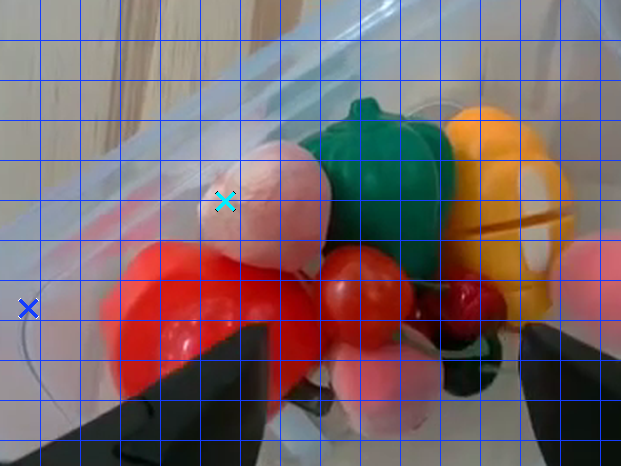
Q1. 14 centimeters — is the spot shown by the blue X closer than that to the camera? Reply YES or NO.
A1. NO.

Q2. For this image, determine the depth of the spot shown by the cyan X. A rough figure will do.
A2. 13 centimeters.

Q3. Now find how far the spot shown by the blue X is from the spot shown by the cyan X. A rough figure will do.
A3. 9 centimeters.

